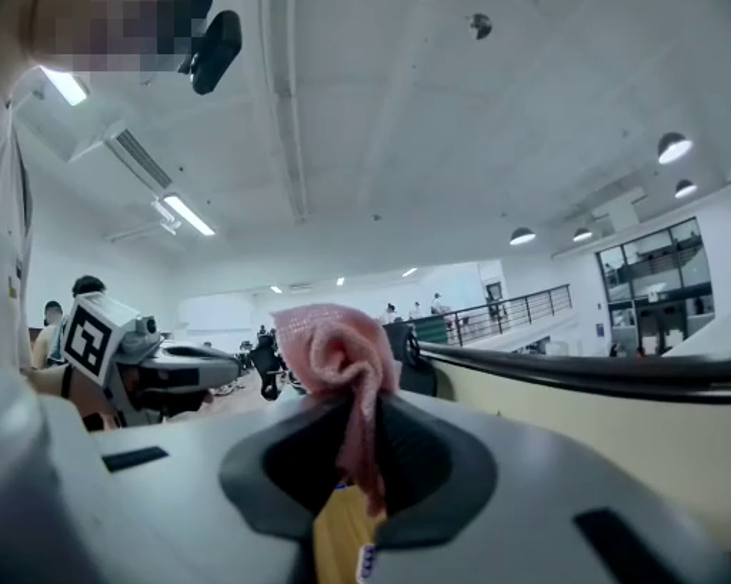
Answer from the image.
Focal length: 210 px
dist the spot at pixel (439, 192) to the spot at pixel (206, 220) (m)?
Looks like 4.21 m.
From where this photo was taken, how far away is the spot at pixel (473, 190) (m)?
Maybe 3.96 m.
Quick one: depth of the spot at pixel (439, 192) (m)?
3.96 m, roughly.
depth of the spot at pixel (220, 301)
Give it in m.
The depth is 4.52 m.
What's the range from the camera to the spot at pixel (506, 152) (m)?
It's 2.89 m away.
